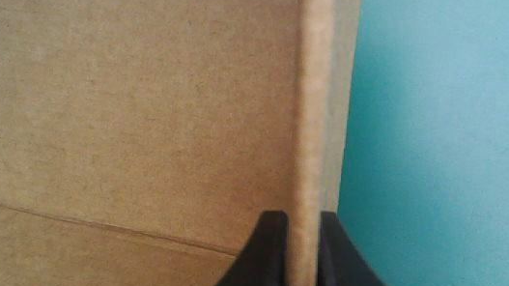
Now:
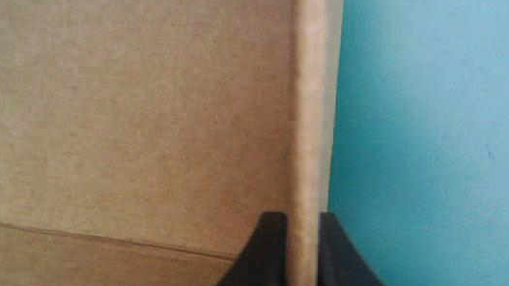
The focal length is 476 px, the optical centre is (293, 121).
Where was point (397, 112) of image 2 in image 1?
[428, 189]
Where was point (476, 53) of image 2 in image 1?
[503, 136]
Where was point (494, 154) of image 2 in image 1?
out of view
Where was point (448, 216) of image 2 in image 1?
out of view
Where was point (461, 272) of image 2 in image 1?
out of view
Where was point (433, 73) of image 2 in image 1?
[462, 154]
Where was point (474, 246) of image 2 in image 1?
out of view
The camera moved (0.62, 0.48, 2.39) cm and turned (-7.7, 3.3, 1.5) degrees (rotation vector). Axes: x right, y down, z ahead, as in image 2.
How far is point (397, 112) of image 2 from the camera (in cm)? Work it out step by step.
In image 1: (428, 189)
Lens distortion: small
Corrected for the turn = (428, 189) rotated by (7.7, -3.3, -1.5) degrees = (399, 121)
Disparity in y = 121 - 112 = 9 px, too small to triangulate
Depth by eye ≈ 25.9 cm
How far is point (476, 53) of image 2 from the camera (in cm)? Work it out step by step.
In image 1: (503, 136)
Lens distortion: small
Corrected for the turn = (503, 136) rotated by (7.7, -3.3, -1.5) degrees = (472, 67)
Disparity in y = 67 - 53 = 14 px
Pixels from centre = 67 - 121 = -54 px
Depth = (focal length * move down - pixels from centre * move ahead) / disparity = (476 * 0.48 - (-54) * 2.39) / 14 = (228.48 - (-129.06)) / 14 = 357.54 / 14 = 25.5 cm
